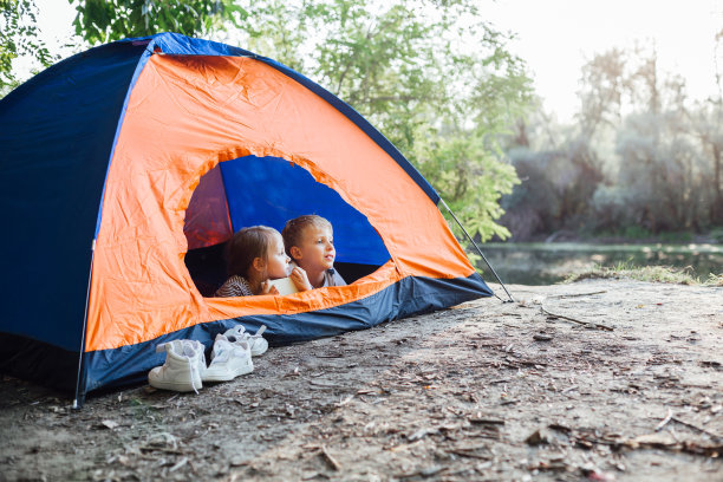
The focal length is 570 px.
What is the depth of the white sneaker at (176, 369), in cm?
227.1
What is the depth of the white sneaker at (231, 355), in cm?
244.1
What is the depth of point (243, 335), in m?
2.736
